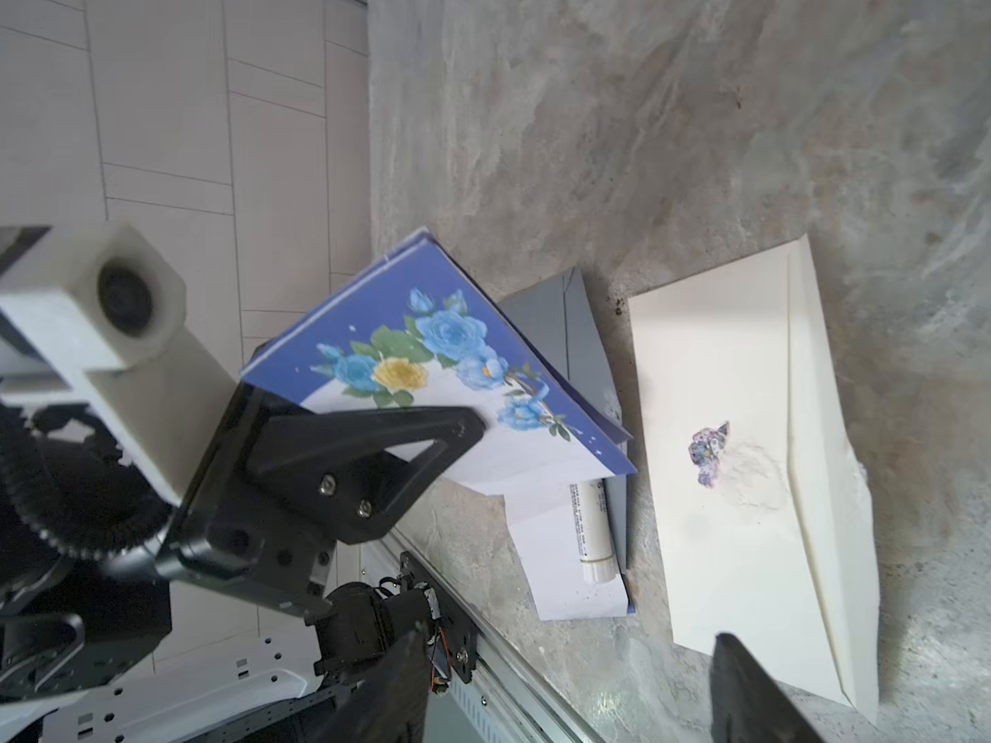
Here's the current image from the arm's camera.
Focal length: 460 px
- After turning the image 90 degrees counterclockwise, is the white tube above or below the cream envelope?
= below
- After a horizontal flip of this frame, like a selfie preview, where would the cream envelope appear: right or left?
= left
